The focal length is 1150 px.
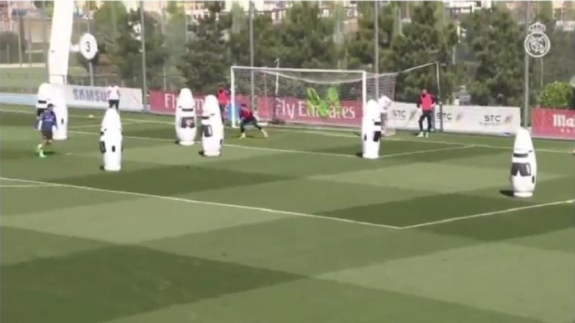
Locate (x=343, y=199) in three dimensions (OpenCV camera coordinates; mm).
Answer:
(1107, 743, 22578)

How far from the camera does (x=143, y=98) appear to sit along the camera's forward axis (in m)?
49.5

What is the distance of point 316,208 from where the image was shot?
69.9ft

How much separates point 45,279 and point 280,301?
3382 millimetres

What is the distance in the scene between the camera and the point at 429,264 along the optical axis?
15766 mm

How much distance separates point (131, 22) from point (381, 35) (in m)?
14.4

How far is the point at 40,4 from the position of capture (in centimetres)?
6084

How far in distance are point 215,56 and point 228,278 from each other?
35372 millimetres

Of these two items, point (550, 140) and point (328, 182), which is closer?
point (328, 182)

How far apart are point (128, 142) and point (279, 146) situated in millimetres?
5209

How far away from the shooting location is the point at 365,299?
13.6m

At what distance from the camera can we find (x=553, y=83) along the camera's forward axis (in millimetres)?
38656

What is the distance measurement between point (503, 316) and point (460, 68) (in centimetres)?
3000

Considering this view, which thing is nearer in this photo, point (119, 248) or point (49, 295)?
point (49, 295)

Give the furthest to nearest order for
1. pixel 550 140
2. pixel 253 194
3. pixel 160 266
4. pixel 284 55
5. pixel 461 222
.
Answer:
1. pixel 284 55
2. pixel 550 140
3. pixel 253 194
4. pixel 461 222
5. pixel 160 266

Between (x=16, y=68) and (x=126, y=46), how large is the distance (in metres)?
9.31

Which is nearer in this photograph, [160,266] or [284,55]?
[160,266]

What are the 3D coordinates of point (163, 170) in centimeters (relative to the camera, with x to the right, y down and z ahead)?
(-302, 21, 2795)

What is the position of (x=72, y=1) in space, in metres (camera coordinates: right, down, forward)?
(-9.66, -7.16, 51.62)

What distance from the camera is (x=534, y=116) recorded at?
3644 cm

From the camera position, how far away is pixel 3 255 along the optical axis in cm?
1677

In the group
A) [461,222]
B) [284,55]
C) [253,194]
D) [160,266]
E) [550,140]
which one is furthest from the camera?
[284,55]

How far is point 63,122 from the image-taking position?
35.9 metres
